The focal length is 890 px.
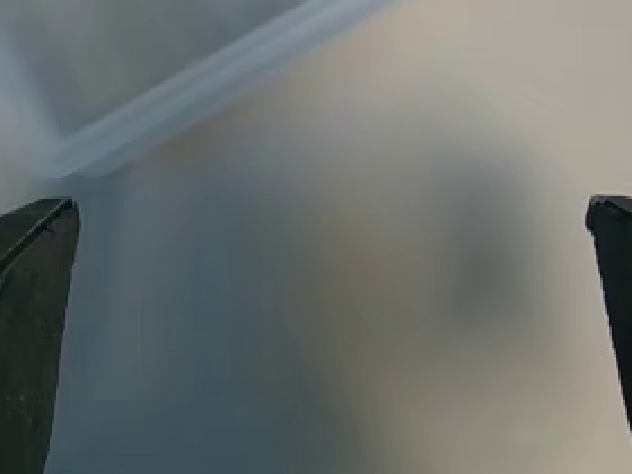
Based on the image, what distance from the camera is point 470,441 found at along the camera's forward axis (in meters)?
0.155

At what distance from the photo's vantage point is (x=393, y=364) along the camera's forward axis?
0.522ft

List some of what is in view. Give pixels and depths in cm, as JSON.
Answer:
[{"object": "box", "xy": [5, 64], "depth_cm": 17.8}]

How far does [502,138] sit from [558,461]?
0.059 meters

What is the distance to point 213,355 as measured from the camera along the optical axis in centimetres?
16.1

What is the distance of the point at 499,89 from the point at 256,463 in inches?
3.31

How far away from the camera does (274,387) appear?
15.9cm

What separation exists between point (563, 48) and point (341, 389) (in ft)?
0.262

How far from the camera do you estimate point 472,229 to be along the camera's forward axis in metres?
0.166

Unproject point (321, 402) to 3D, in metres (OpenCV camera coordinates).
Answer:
(0.001, 0.029, 0.158)

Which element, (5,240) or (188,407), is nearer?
(5,240)

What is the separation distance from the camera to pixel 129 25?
181 millimetres

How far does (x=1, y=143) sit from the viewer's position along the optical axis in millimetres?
171

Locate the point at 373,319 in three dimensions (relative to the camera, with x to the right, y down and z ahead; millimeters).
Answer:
(10, 15, 161)

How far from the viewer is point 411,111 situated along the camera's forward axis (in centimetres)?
17.4
